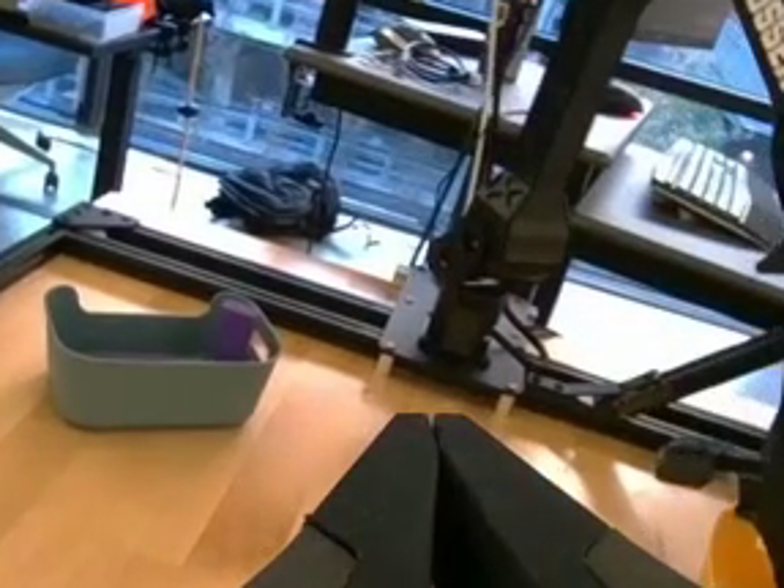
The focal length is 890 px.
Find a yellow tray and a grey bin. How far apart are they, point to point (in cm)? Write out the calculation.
Yellow tray: pixel (738, 567), depth: about 57.7 cm
Grey bin: pixel (151, 373), depth: about 56.8 cm
Difference in the image plane: about 40.4 cm
Depth difference = 57.7 - 56.8 = 0.9 cm
Distance = sqrt(difference in the image plane^2 + depth difference^2) = sqrt(40.4^2 + 0.9^2) = 40.4 cm
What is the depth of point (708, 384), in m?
0.732
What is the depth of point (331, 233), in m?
3.268
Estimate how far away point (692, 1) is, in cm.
122.6
